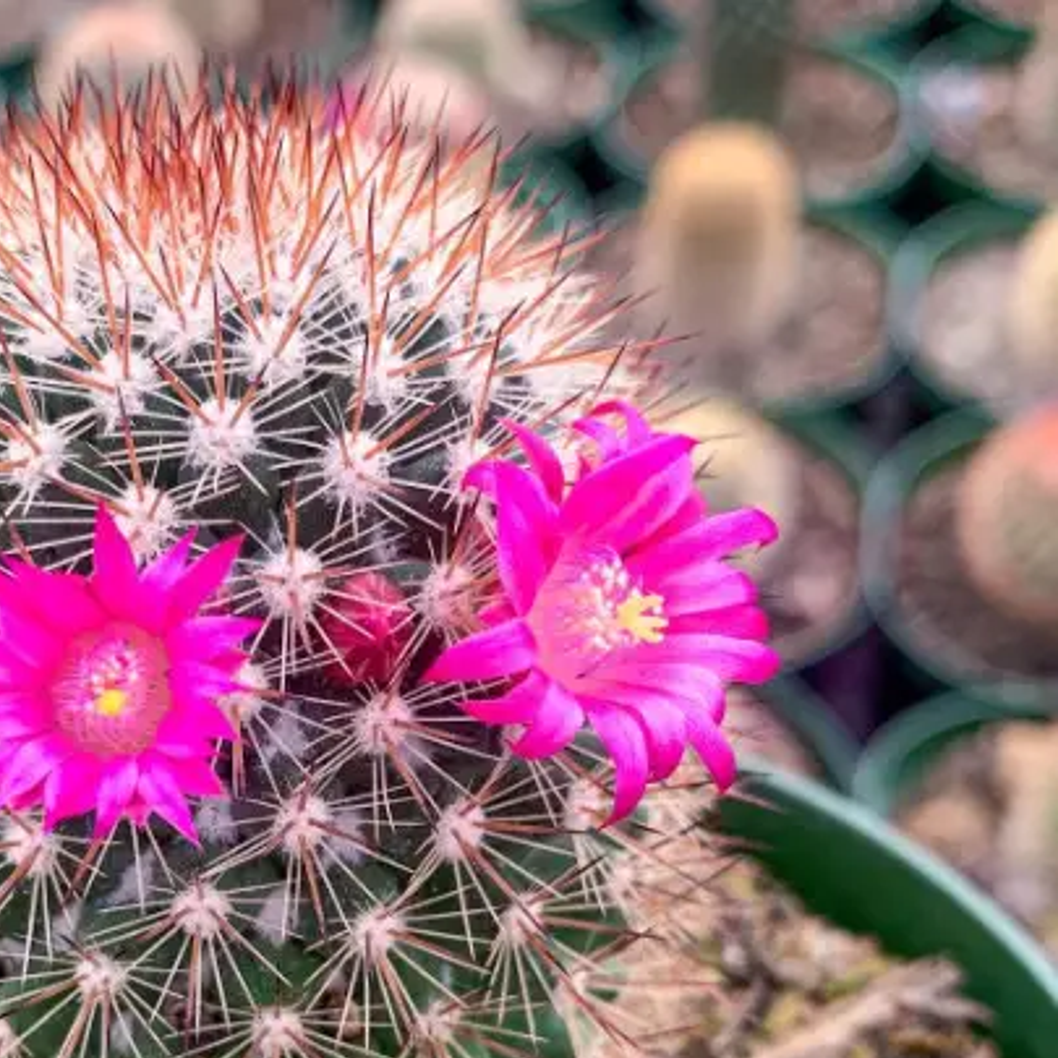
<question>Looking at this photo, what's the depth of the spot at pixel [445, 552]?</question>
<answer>I'd say 0.140 m.</answer>
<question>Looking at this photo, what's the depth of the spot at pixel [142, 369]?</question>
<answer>I'd say 0.140 m.</answer>
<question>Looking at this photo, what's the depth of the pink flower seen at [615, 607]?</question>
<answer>I'd say 0.136 m.</answer>
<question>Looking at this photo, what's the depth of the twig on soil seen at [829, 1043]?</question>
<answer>I'd say 0.180 m.</answer>
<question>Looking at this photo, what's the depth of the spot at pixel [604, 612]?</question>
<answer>I'd say 0.136 m.</answer>
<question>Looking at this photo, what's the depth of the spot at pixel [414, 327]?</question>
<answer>I'd say 0.142 m.</answer>
